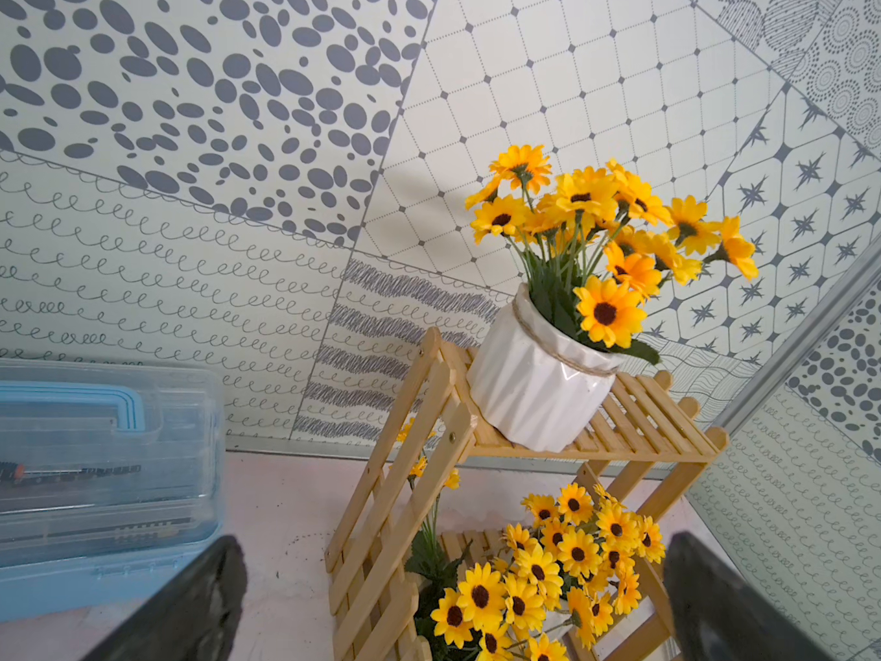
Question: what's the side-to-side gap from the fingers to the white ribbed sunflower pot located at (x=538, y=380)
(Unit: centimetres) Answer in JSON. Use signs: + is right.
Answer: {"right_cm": 5.2}

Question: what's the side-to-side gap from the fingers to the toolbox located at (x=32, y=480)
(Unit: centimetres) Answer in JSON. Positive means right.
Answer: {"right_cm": -31.7}

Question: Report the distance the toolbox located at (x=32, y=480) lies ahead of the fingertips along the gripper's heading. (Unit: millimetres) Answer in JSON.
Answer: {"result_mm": 176}

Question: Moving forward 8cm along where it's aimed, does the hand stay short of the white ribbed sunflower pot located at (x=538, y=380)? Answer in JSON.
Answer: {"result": true}

